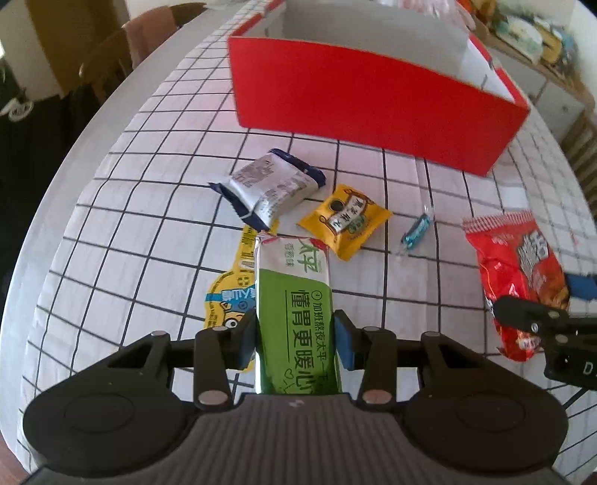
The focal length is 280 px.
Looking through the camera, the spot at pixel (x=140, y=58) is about 0.55 m away.
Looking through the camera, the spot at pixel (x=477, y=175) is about 0.25 m away.
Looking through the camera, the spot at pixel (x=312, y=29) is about 0.31 m away.
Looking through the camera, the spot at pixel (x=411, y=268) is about 0.20 m away.
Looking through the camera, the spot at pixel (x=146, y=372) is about 0.06 m away.
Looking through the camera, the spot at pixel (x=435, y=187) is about 0.24 m away.
